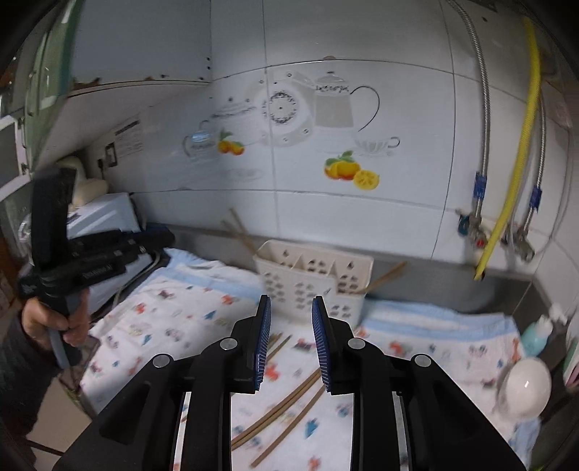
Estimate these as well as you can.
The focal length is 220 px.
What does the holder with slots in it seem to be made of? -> It seems to be made of plastic.
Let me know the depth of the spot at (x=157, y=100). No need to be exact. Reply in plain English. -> The estimated depth of the spot at (x=157, y=100) from the camera is 376 mm.
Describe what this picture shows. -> A kitchen counter covered with a patterned cloth holds a slotted holder and some wooden sticks in front of a tiled wall, with black gripper jaws in the foreground and a hand holding a black device on the left.
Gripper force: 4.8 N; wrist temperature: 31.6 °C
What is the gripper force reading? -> The gripper force reading is 4.8 N.
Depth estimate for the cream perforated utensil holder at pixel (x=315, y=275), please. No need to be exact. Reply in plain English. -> The range from the camera to the cream perforated utensil holder at pixel (x=315, y=275) is 336 mm.
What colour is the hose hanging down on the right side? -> The hose is yellow.
